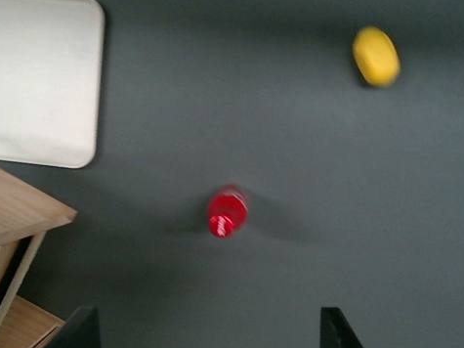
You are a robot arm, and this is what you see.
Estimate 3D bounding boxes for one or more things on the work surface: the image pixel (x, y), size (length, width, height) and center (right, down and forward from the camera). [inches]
- red bottle: [228, 210]; [1.9, 1.5, 7.4]; [-0.1, 1.7, 20.3] in

